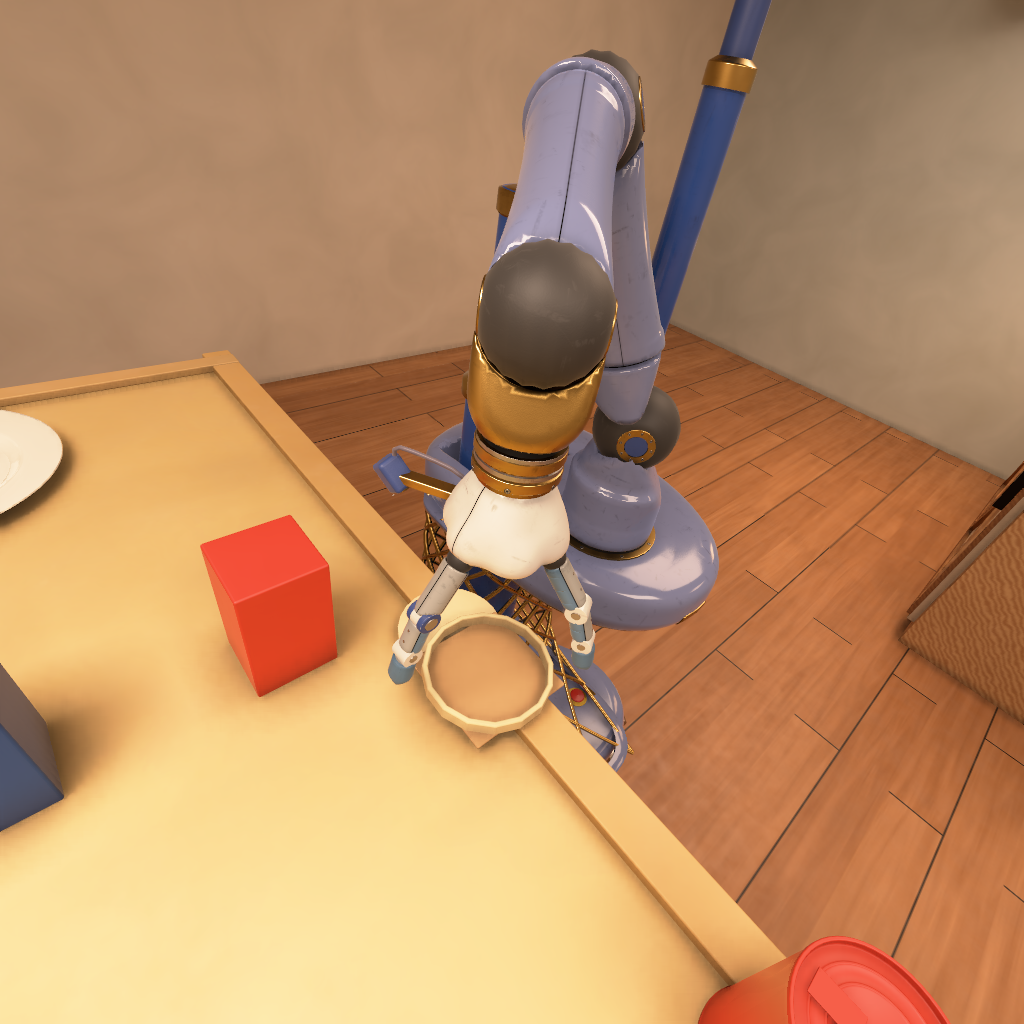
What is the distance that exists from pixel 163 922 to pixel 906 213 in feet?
13.250

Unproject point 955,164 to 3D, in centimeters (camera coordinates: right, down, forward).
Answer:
(228.3, -178.9, 275.5)

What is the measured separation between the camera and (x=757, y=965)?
13.61 inches

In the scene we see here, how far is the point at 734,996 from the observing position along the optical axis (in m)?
0.302

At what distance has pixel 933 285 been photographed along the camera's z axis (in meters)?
2.976

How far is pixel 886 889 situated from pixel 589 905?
137.9 cm

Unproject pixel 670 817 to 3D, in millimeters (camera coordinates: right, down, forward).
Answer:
(391, 754, 1320)

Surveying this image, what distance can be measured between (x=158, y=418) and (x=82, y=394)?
0.121 metres

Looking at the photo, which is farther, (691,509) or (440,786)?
(691,509)

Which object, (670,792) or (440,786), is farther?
(670,792)

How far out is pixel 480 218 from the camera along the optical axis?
2879 millimetres

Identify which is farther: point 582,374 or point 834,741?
point 834,741

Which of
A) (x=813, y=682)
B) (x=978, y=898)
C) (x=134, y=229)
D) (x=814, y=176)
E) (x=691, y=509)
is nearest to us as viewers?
(x=691, y=509)

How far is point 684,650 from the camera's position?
68.15 inches

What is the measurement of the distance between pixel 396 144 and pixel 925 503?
305.9cm

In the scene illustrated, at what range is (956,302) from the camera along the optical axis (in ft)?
9.604

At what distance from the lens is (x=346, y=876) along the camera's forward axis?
1.173ft

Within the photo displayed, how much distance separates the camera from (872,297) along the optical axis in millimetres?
3204

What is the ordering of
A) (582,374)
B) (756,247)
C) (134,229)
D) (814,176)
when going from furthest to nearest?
(756,247) → (814,176) → (134,229) → (582,374)

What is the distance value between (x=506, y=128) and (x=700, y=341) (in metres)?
2.085

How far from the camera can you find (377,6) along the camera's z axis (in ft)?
6.755

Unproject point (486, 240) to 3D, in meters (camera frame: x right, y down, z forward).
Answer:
(-0.142, -1.514, 2.983)

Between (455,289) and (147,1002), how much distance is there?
3.138 m
